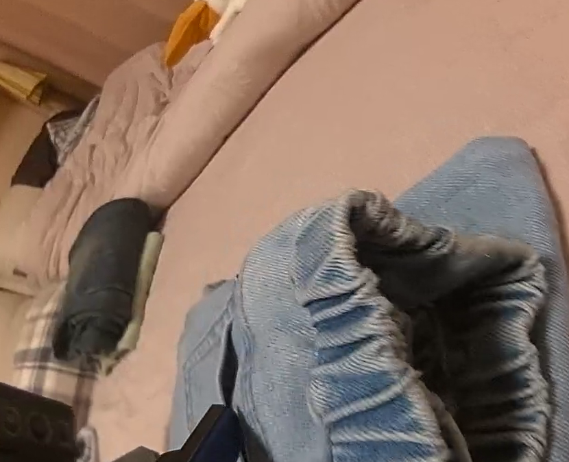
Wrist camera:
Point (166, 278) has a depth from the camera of 0.49 metres.
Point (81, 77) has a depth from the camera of 1.44 metres.
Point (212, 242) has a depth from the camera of 0.38 metres.
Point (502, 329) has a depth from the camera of 0.09 metres.
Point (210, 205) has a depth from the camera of 0.44 metres.
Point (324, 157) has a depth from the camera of 0.25 metres.
